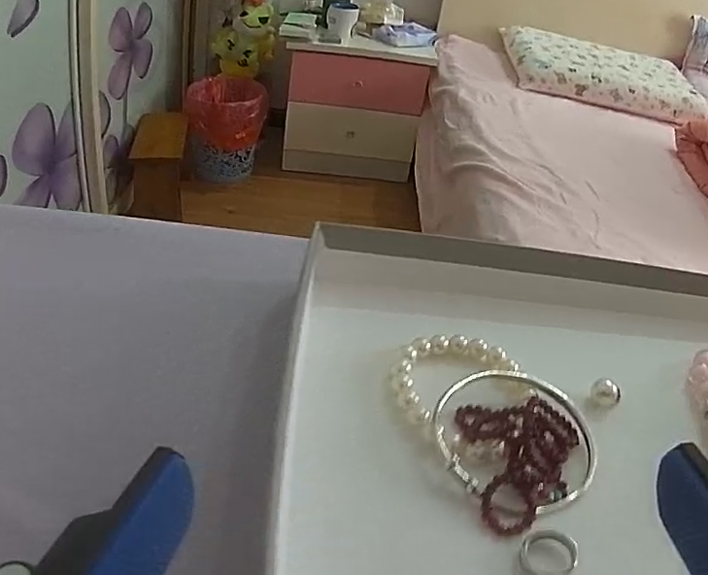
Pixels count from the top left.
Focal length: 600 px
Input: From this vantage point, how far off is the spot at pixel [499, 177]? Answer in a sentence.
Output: In this image, the depth of the spot at pixel [499, 177] is roughly 1.17 meters.
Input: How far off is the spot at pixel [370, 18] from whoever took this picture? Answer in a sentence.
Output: The distance from the camera to the spot at pixel [370, 18] comes out to 1.83 meters.
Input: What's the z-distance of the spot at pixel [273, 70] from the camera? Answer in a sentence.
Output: The distance from the camera to the spot at pixel [273, 70] comes out to 1.92 meters.
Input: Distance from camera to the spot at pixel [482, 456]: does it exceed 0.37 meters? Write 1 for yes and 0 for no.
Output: 0
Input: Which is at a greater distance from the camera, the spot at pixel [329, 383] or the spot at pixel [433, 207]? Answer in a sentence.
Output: Given the spot at pixel [329, 383] and the spot at pixel [433, 207], the farther one from the lens is the spot at pixel [433, 207].
